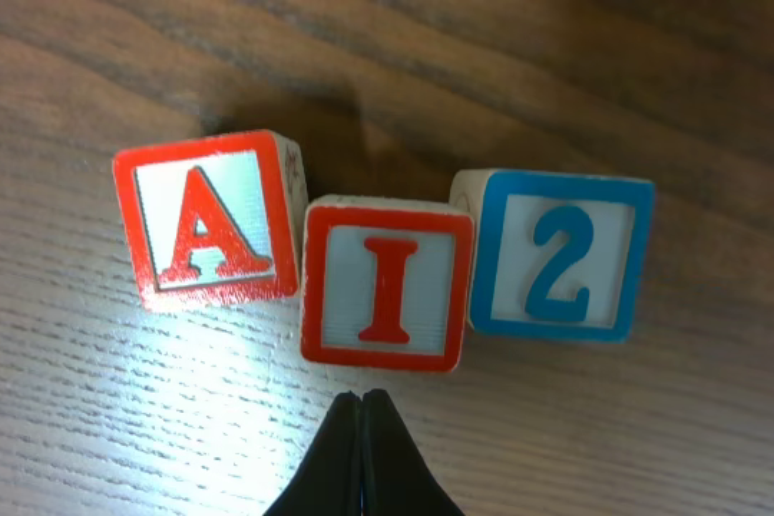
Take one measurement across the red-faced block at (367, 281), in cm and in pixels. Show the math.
Real size ~ 3.0 cm
Endpoints: (304, 277), (467, 289)
Apparent size = sqrt((467 - 304)**2 + (289 - 277)**2) = 163 px
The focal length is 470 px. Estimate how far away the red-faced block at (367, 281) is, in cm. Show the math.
Depth = focal length * real size / apparent size = 470 * 3.0 / 163 = 8.7 cm
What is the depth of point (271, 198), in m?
0.084
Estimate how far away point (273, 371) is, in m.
0.119
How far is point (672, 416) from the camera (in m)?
0.119
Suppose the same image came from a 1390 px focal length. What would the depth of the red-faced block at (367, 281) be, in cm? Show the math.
Depth = focal length * real size / apparent size = 1390 * 3.0 / 163 = 25.6 cm
